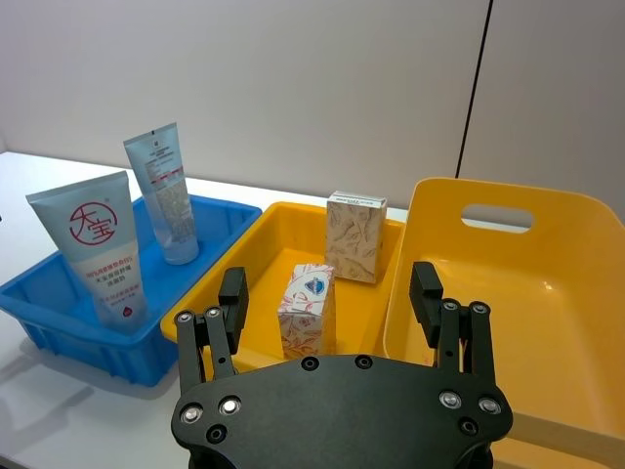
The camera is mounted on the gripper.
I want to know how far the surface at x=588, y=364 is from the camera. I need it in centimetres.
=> approx. 31.3 centimetres
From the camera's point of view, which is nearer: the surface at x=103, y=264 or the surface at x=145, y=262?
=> the surface at x=103, y=264
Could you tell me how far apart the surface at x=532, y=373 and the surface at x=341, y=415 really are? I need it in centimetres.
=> approx. 27.8 centimetres
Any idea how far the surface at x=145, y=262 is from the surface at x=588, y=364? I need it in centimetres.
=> approx. 45.9 centimetres
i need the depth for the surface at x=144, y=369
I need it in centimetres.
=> approx. 31.4 centimetres
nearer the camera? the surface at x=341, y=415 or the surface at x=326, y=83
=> the surface at x=341, y=415
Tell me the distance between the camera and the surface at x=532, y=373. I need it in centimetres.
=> approx. 31.3 centimetres
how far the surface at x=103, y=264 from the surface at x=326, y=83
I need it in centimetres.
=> approx. 34.0 centimetres
